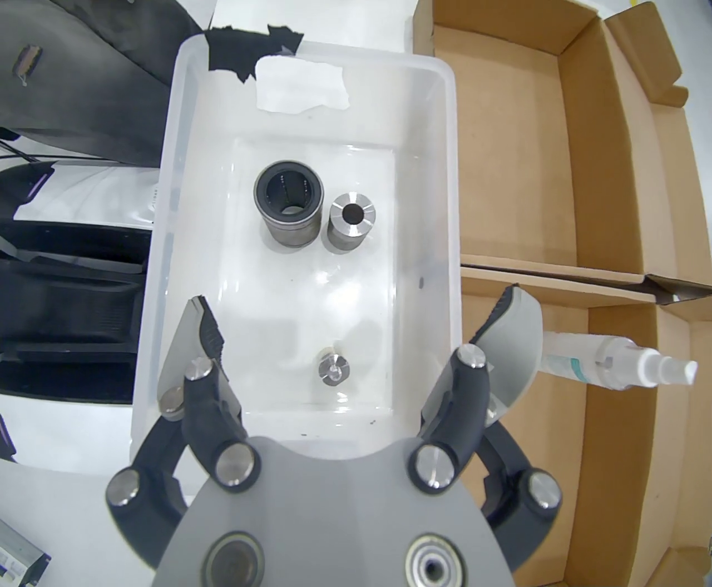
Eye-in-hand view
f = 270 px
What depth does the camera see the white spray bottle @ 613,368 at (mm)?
173 mm.

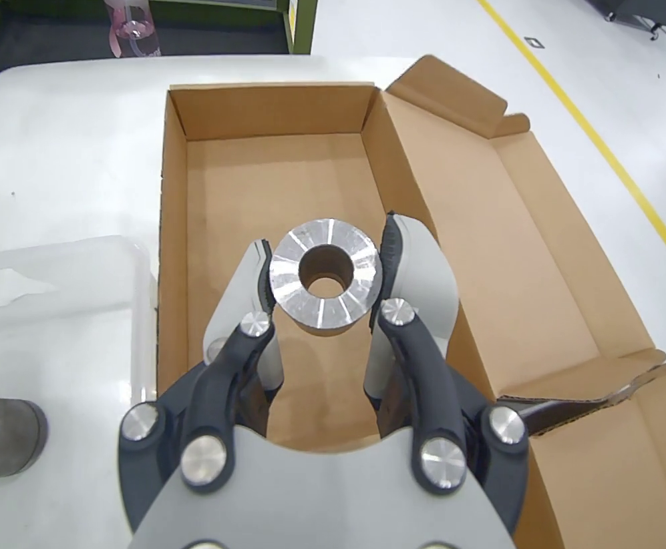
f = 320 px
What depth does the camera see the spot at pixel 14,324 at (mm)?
256 mm.

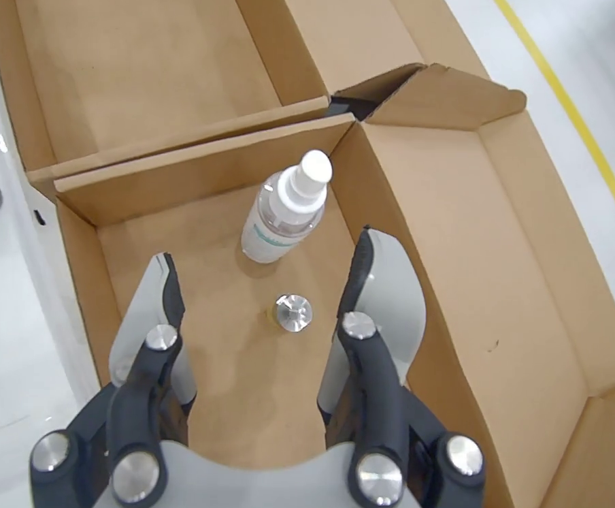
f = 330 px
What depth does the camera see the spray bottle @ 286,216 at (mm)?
174 mm.

